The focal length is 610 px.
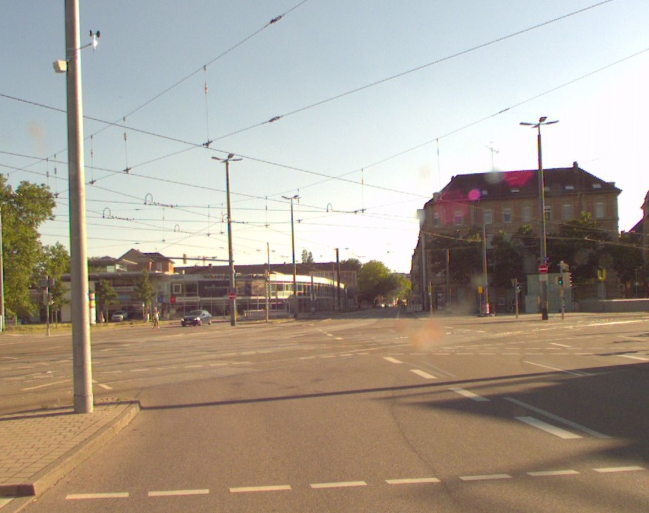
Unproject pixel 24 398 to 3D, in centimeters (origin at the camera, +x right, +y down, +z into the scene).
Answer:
(-536, 249, 1024)

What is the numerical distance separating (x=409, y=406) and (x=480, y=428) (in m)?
1.81

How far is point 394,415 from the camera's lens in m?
8.78

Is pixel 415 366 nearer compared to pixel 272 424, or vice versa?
pixel 272 424

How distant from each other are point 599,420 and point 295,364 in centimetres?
868

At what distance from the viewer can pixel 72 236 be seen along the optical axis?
27.0ft

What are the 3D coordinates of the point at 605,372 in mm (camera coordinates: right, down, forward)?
(6210, 2588, 13974)

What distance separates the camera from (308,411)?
8949mm

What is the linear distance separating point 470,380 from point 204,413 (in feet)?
20.1

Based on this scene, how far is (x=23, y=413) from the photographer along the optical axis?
7.95m

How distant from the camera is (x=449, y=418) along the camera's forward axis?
8.60 m

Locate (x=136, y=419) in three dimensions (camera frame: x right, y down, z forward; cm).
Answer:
(-265, 225, 815)

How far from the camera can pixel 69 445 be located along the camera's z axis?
6.15m

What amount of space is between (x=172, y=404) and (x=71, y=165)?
393cm

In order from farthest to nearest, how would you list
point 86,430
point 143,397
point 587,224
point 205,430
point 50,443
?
point 587,224, point 143,397, point 205,430, point 86,430, point 50,443

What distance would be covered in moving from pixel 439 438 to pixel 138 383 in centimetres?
714

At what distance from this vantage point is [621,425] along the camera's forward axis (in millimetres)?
8066

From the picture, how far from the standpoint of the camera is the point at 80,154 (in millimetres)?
8431

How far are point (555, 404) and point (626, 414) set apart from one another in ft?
3.53

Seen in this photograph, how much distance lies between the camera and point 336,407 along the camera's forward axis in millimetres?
9403

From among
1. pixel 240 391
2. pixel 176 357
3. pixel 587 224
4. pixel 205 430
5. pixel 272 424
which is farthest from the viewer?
pixel 587 224

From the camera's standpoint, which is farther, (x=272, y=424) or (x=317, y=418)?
(x=317, y=418)
